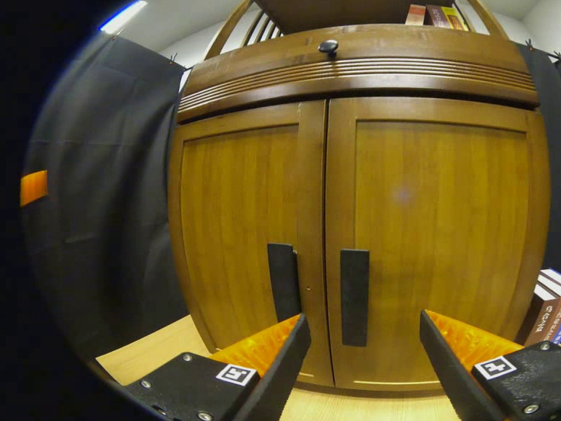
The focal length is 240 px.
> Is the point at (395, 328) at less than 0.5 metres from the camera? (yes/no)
yes
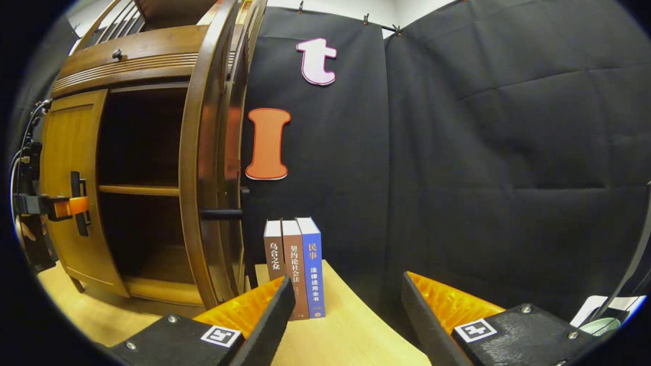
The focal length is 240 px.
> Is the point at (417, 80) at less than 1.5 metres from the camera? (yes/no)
yes
